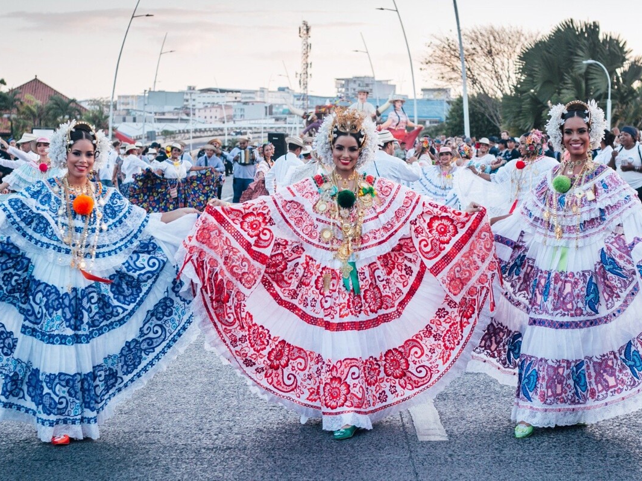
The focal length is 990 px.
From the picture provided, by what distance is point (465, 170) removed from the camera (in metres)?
11.5

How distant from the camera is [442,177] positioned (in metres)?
15.6

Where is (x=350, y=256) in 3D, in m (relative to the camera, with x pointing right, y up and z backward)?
(0.18, -0.10, -5.88)

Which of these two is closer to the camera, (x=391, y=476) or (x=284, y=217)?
(x=391, y=476)

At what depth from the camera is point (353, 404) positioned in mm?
5724

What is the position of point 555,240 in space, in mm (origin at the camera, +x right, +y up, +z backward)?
(1424, 0, -5976)

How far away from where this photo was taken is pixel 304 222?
19.6 ft

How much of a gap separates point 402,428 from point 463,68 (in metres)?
27.0

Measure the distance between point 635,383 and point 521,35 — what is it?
5271cm

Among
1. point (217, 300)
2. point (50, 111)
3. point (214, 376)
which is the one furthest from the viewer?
point (50, 111)

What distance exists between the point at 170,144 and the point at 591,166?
604 inches

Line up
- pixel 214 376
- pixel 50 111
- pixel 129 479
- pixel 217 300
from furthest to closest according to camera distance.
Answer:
pixel 50 111 > pixel 214 376 > pixel 217 300 > pixel 129 479

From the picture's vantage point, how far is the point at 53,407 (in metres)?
5.57

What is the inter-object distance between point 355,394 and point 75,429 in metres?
1.60

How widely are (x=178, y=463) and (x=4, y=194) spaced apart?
12945 millimetres

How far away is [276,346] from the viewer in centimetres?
590

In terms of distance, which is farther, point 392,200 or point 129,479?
point 392,200

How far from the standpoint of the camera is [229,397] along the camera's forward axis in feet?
22.2

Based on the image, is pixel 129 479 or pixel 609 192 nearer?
pixel 129 479

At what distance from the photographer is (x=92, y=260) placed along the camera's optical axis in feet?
18.9

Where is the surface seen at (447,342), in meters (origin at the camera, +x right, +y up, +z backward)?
(0.77, -0.62, -5.97)

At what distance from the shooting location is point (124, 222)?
19.7 ft

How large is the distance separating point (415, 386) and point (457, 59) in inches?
2093
